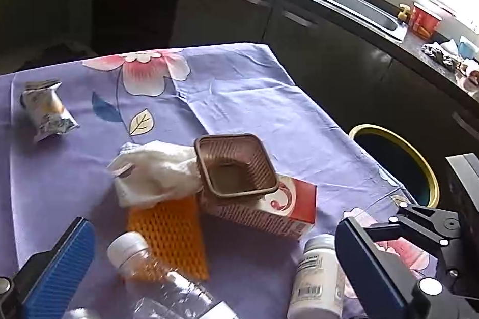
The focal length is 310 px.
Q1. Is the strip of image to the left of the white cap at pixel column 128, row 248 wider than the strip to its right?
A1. No

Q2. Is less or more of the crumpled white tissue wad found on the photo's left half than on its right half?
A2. More

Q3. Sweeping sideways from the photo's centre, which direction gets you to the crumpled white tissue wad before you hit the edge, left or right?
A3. Left

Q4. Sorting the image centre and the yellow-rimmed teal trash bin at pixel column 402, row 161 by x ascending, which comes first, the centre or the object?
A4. The centre

